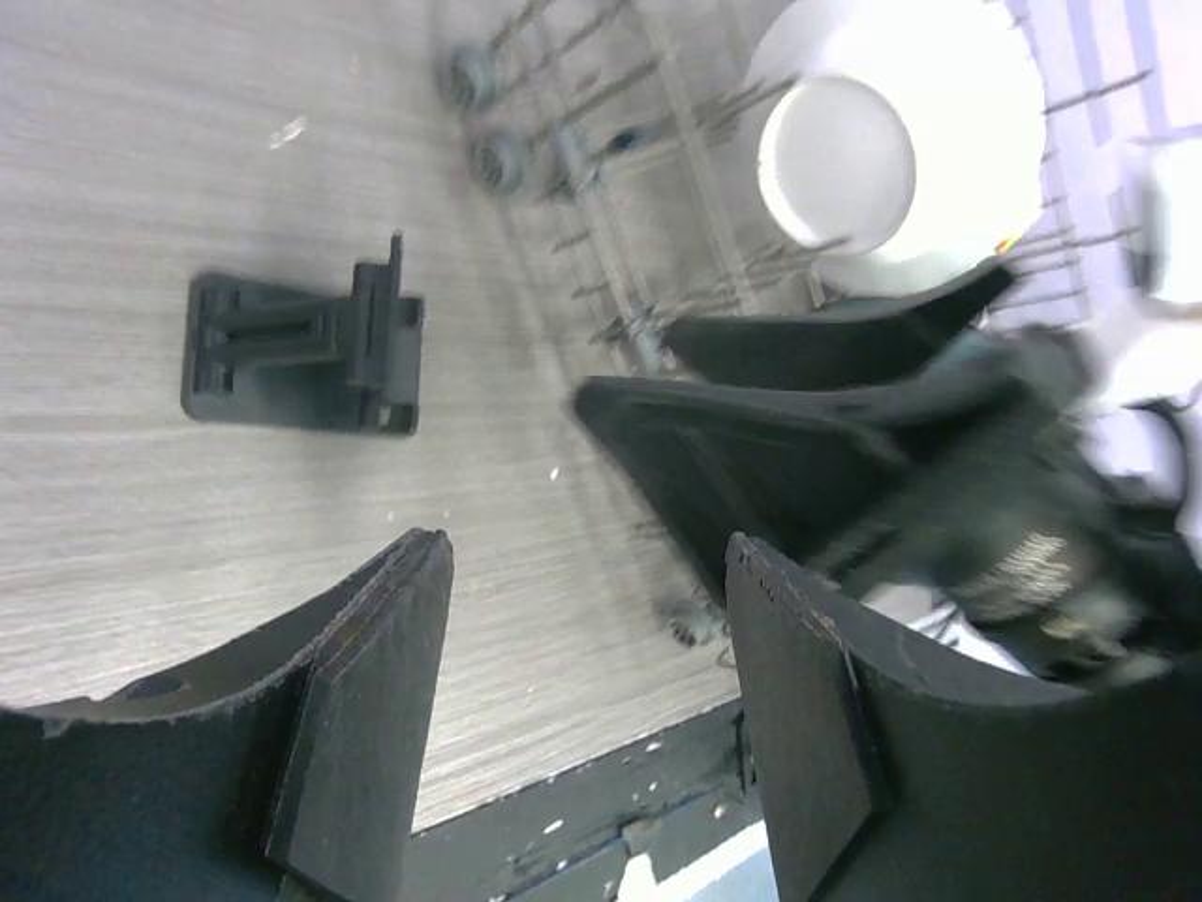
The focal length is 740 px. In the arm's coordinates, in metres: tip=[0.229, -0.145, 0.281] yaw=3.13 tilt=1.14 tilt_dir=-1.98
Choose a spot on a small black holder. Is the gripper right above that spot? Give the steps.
Small black holder: at (277, 356)
Where the gripper would land: (225, 540)
Gap right in the image ≈ 0.007 m
Gap up in the image ≈ 0.082 m
Image right, in the arm's axes = (cos(yaw), sin(yaw)) = (cos(3.13), sin(3.13)) = (-1.000, 0.012)
Image up, in the arm's axes = (-sin(yaw), cos(yaw)) = (-0.012, -1.000)
Move = gap right * image right + gap up * image up = 0.007 * (-1.000, 0.012) + 0.082 * (-0.012, -1.000) = (-0.008, -0.082) m
Target = tip + move = (0.229, -0.145) + (-0.008, -0.082) = (0.221, -0.227) m
Length of the move = sqrt((-0.008)^2 + (-0.082)^2) = 0.082 m
Lined up (within 0.02 m)? 0.082 >= 0.02, so no
